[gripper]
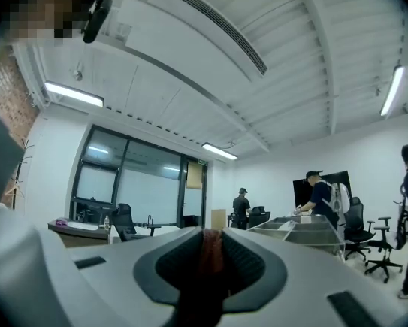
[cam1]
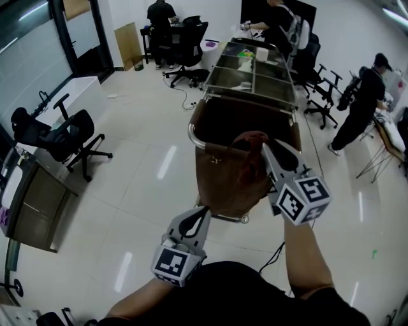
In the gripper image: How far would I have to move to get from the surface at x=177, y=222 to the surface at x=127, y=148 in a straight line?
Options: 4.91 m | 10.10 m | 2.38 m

2.38 m

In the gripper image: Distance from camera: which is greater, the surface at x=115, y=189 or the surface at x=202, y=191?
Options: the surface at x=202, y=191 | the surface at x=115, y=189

the surface at x=202, y=191

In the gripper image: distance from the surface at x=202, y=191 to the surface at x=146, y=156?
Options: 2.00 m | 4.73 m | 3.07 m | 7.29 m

2.00 m

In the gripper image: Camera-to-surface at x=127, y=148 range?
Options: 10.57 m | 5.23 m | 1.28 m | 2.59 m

2.59 m

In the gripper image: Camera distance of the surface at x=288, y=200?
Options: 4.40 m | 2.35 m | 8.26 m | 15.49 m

2.35 m

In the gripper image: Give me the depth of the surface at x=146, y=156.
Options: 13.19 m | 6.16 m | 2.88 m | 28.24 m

2.88 m

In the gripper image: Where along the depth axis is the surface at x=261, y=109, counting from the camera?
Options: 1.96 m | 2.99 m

1.96 m

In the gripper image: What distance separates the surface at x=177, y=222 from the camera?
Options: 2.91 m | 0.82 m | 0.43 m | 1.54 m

2.91 m

